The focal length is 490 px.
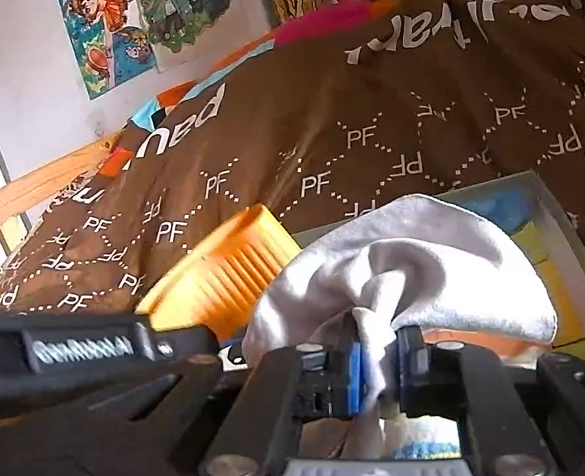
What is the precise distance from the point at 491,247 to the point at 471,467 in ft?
0.289

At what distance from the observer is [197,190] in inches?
22.19

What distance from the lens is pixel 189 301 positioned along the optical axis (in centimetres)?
21.4

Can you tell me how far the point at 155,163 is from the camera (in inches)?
26.73

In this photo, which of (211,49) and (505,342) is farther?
(211,49)

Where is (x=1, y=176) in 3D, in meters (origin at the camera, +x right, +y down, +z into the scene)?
(-1.004, -0.186, 1.464)

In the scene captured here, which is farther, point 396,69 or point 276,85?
point 276,85

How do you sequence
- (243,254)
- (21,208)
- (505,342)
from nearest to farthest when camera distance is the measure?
(505,342) → (243,254) → (21,208)

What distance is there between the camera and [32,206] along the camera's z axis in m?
0.783

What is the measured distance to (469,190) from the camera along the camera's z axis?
37.5 cm

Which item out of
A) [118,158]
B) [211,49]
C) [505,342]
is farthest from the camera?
[211,49]

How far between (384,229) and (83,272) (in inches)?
17.83

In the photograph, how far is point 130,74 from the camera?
1172mm

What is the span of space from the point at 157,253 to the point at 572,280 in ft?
1.327

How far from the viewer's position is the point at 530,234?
12.91 inches

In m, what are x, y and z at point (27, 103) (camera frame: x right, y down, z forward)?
(-0.826, -0.387, 1.312)

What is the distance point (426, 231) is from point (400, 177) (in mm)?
327

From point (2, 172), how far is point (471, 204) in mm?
1574

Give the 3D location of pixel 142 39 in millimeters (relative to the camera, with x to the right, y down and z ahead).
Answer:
(-389, -481, 1123)

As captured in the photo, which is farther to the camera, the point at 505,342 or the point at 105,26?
the point at 105,26

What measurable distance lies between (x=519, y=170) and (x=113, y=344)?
14.28 inches

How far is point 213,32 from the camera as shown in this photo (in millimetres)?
1068

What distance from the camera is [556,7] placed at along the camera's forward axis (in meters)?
0.440
